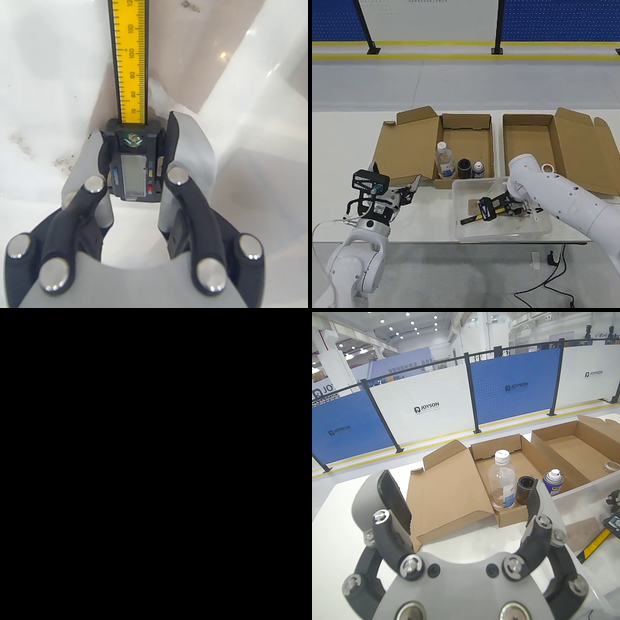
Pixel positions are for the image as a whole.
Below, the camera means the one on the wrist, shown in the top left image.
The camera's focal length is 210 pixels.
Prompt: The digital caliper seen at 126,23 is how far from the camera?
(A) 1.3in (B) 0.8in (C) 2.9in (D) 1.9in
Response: C

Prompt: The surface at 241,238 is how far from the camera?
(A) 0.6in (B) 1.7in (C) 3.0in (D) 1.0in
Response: C

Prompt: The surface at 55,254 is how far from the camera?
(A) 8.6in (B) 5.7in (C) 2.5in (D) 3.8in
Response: C

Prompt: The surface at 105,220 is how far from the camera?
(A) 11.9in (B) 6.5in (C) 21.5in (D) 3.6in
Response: D

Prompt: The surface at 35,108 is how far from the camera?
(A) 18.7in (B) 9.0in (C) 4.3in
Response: C

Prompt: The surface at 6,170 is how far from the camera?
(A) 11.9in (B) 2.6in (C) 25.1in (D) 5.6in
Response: D

